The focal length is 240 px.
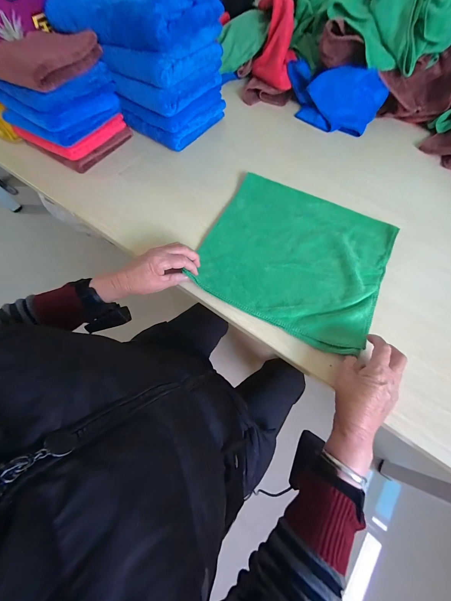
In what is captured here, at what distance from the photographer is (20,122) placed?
1.653ft

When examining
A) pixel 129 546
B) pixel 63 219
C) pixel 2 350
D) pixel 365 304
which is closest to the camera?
pixel 129 546

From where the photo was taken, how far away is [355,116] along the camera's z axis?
0.614 m

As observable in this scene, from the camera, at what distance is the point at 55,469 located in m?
0.140

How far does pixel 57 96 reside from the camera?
0.441 meters

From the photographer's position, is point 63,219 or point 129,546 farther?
point 63,219

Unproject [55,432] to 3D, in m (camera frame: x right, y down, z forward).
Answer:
(-0.104, 0.081, 0.154)

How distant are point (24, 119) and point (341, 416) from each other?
2.545 feet

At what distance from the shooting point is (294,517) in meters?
0.278

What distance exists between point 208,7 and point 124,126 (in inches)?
11.17

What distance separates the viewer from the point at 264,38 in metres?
0.681

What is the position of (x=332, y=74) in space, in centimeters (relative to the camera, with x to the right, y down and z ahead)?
(27.9, -58.6, 59.2)

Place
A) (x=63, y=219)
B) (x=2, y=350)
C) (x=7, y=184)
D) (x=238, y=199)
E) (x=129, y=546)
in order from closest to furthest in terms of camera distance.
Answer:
(x=129, y=546) < (x=2, y=350) < (x=238, y=199) < (x=63, y=219) < (x=7, y=184)

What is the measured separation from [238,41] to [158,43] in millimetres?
519

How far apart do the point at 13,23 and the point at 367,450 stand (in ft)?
3.197

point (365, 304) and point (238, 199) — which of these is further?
point (238, 199)

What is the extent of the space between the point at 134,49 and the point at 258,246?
0.430 m

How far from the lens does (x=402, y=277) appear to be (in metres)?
0.431

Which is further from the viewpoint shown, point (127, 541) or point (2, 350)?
point (2, 350)

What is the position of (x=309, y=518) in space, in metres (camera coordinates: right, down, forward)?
(0.095, 0.242, 0.266)

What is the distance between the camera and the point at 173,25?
1.335 ft

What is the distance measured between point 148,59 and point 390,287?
1.993ft

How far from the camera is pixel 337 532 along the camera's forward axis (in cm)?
24.5
